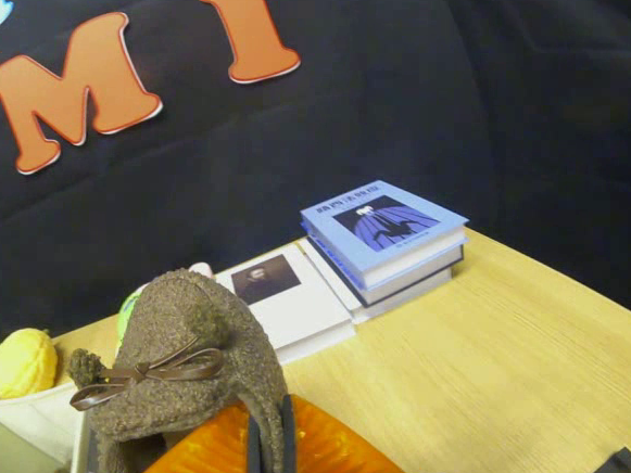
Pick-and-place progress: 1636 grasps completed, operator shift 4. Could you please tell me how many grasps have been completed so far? So far, 1636 grasps have been completed.
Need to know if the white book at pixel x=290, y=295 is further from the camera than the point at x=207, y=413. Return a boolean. true
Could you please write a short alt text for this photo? A gripper with orange fingers holds a fuzzy brown item with a bow above a wooden table with books on it.
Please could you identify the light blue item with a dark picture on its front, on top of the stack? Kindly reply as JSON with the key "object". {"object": "book"}
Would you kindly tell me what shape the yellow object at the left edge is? The yellow object has a rounded, ball-like shape.
